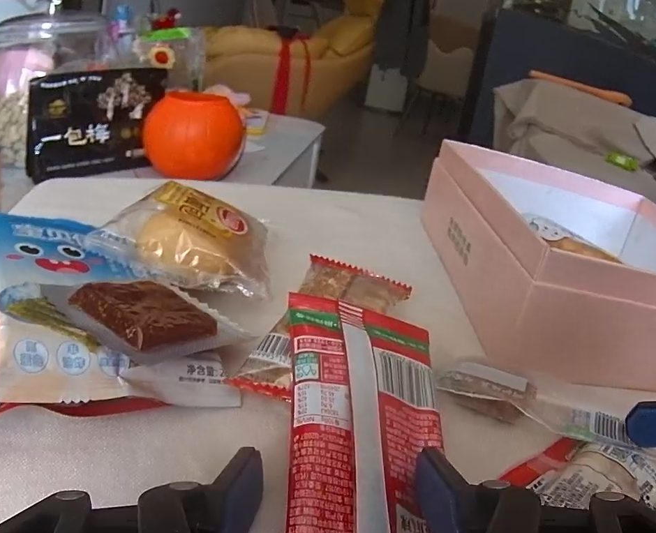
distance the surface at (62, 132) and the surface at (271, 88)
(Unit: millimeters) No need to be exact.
1289 mm

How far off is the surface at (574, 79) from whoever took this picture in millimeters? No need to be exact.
1834 mm

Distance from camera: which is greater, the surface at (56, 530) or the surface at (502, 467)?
the surface at (502, 467)

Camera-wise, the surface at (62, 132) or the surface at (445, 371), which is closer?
the surface at (445, 371)

